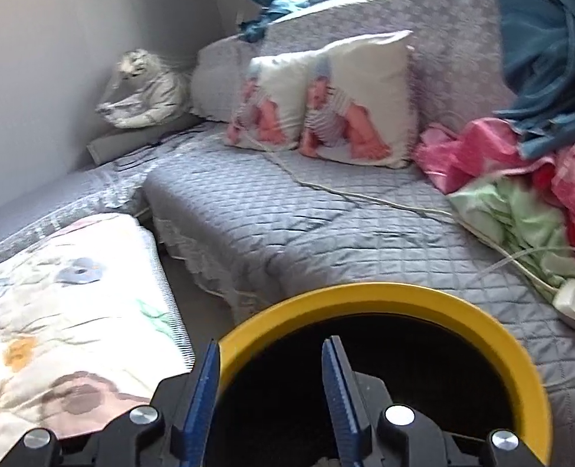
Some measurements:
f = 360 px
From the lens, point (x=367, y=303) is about 0.317 meters away.
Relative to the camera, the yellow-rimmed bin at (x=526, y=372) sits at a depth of 0.201 meters.
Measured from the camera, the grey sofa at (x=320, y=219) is 0.680 meters away.
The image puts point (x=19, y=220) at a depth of 1.357 meters.
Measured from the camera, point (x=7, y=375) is 0.268 meters away.
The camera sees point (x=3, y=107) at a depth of 1.671 meters.
